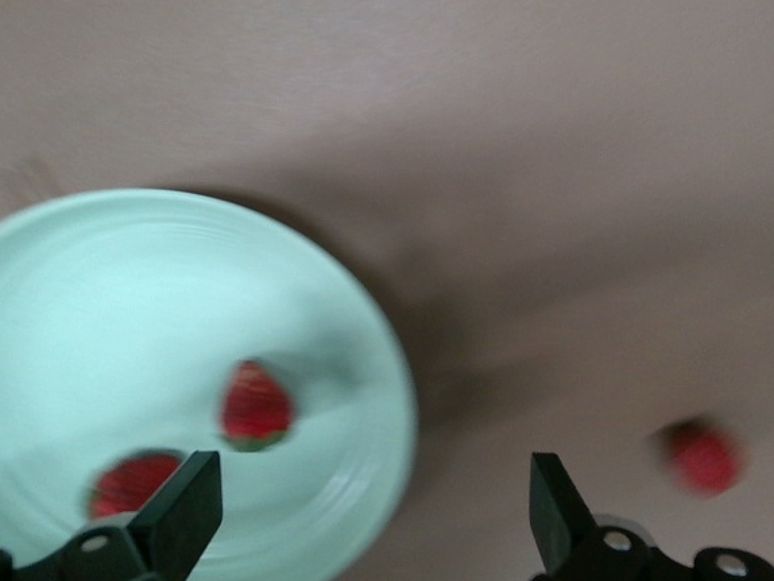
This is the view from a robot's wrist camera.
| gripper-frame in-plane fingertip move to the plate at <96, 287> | Left by 119 millimeters and up by 49 millimeters. |
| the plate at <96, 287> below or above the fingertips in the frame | Above. |
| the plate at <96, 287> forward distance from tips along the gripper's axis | 53 millimeters. |
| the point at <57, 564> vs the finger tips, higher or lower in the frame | Lower. |
